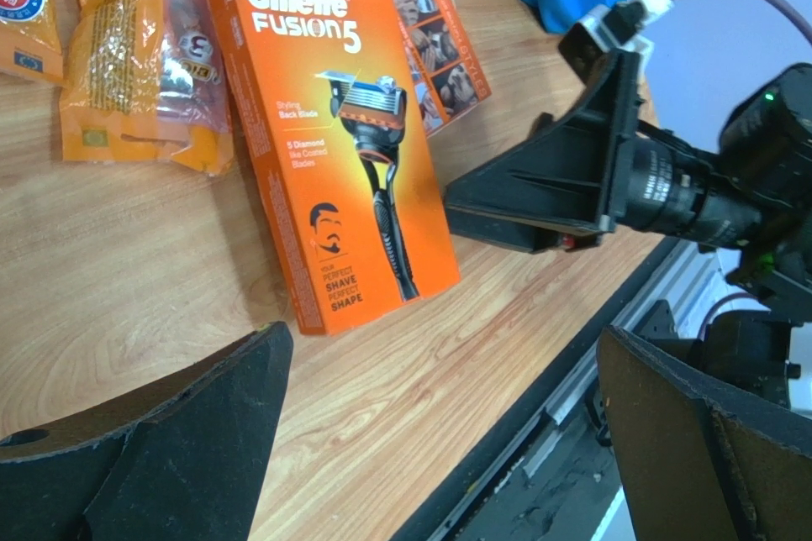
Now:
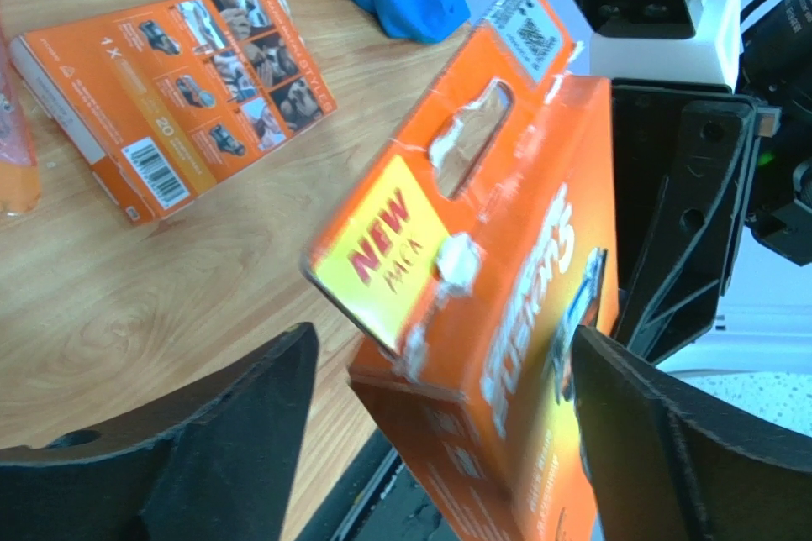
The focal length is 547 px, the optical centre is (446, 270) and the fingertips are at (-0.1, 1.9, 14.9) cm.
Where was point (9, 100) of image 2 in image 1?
[218, 72]
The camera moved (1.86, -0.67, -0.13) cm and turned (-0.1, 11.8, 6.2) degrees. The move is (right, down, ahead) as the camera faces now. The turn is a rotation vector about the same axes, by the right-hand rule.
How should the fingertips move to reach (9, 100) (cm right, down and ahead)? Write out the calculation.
Match in image 1: (218, 72)
Lens distortion: small, but there's too little parallax to triangulate reliably
Depth by eye ≈ 23.8 cm
Right of the camera ≈ -19.3 cm
Down from the camera ≈ -7.5 cm
From the fingertips = (right, down, depth) − fingertips = (-19.3, -7.5, 23.8) − (-0.1, 1.9, 14.9) = (-19.2, -9.4, 8.9) cm
Is that point where the fingertips would close? no
